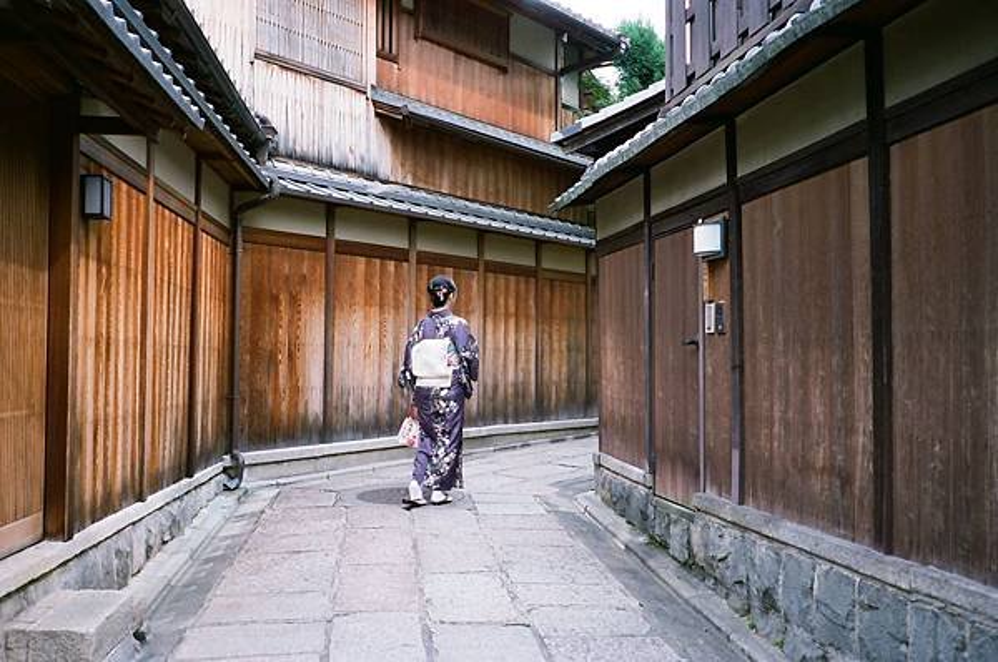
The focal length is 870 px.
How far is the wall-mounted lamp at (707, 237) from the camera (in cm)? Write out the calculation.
Endpoints: (709, 219), (709, 259)
Actual size ≈ 29.8 cm
Size in pixels = 259 - 219 = 40 px
Depth = focal length * actual size / size in pixels = 870 * 29.8 / 40 = 648.1 cm
